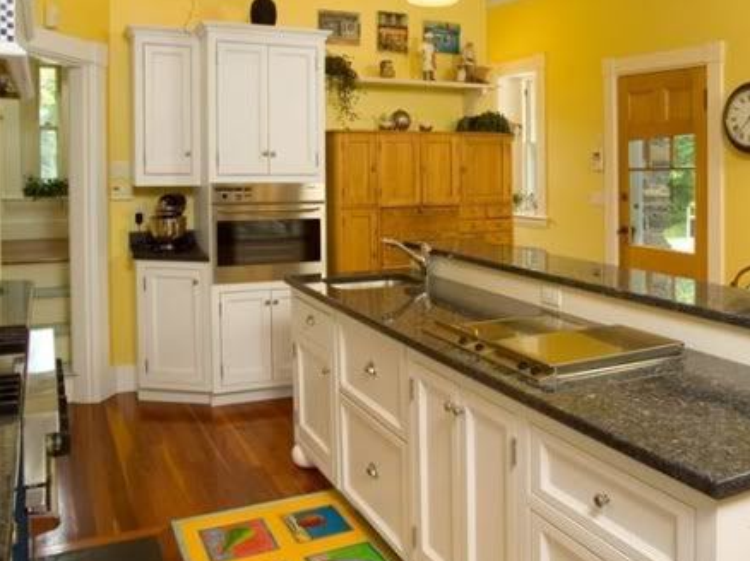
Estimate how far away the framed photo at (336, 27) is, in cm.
531.2
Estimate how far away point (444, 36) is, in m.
5.711
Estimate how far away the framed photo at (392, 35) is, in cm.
550.4
